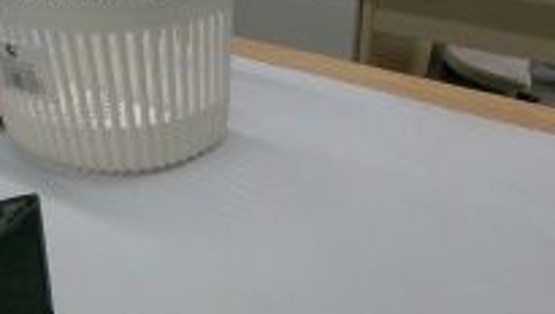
From where this photo was taken, how far away is the basket at 101,60? [centimeters] Round it. Leave out the unit. Answer: 29
Can you estimate how far the basket at 101,60 is from pixel 90,236? [centimeters] Round it. Leave out the unit. Answer: 9
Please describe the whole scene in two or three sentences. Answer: A white plastic basket with vertical slats and a barcode label stands on a white surface with a light wooden edge. A dark object enters the view at the lower left corner. Beyond the edge of the surface, a wooden structure and a round, pale object are partly visible in the background.
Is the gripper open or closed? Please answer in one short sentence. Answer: It cannot be determined from this view whether the gripper is open or closed.
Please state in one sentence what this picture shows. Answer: The picture shows a white slatted plastic basket standing on a white surface, with a dark object partly visible at the lower left.
